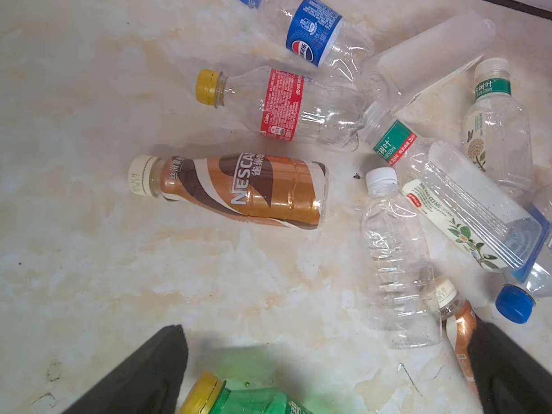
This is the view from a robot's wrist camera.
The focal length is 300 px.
How much distance separates the camera from the surface at (513, 270) (metres)?
Answer:
0.269 m
Depth of the surface at (372, 365) from the viewer (metres)?
Answer:
0.293 m
distance camera the surface at (355, 252)
[metres]
Answer:
0.309 m
Find out if the surface at (280, 152) is farther than 0.47 m from the camera
Answer:
No
Now determine: the surface at (509, 7) or the surface at (395, 168), which is farther from the camera?
Answer:
The surface at (509, 7)
